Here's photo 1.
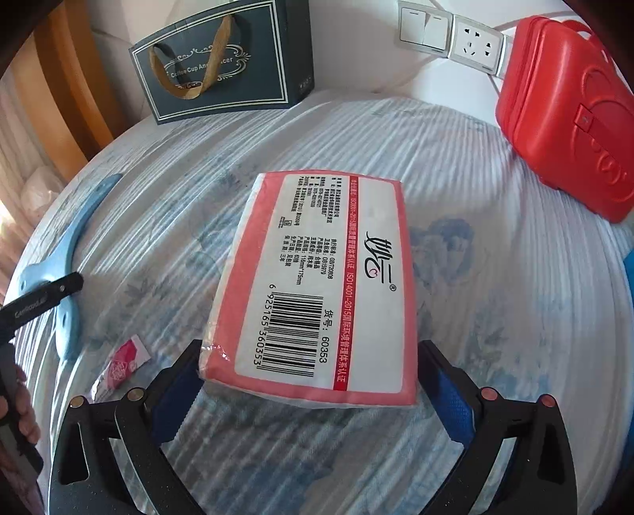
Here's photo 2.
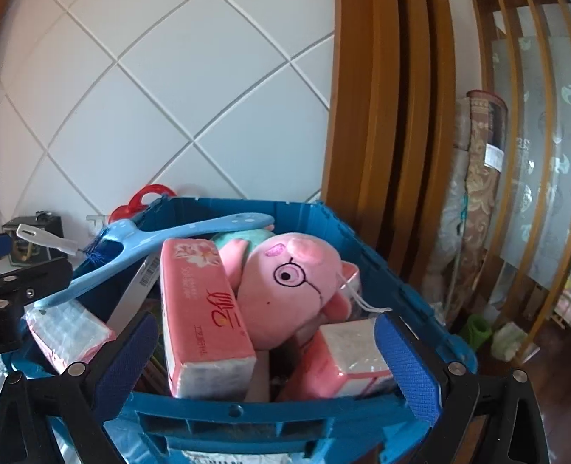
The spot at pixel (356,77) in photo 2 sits 0.693 metres from the camera.
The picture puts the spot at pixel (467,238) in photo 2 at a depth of 0.921 metres.
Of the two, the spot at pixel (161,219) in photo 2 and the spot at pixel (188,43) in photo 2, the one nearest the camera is the spot at pixel (161,219) in photo 2.
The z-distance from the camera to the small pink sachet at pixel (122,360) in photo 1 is 0.126 metres.
